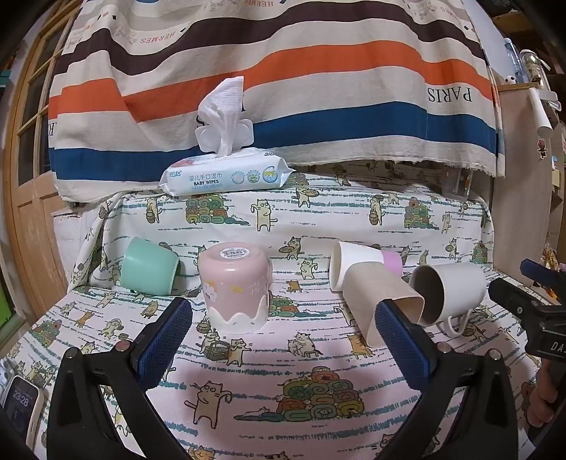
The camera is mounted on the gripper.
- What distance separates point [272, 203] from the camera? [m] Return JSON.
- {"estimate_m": 0.347}
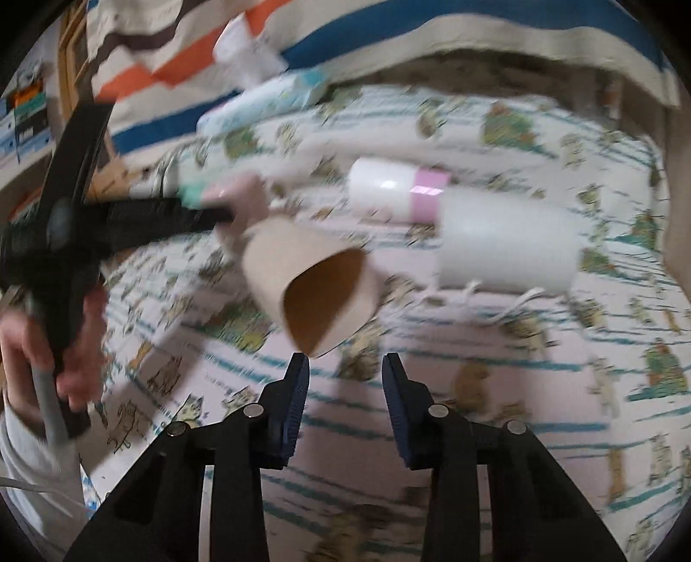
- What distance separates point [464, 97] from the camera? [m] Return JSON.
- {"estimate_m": 0.239}
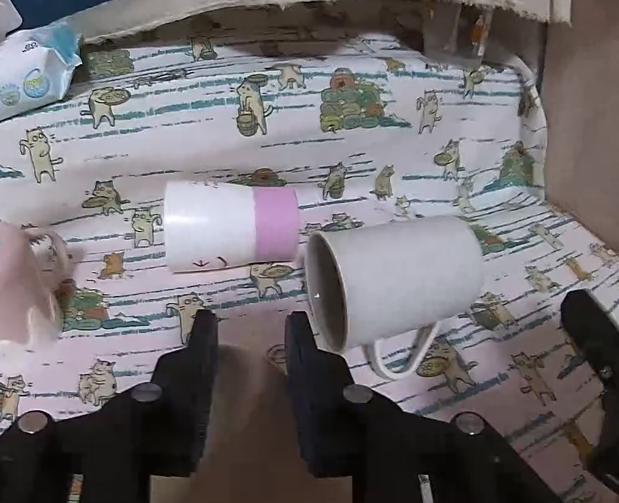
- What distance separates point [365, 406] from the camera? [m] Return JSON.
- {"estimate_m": 0.082}
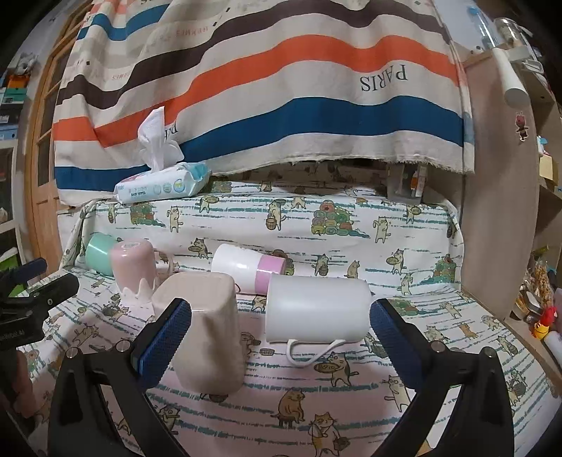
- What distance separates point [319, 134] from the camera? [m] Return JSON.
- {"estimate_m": 0.323}
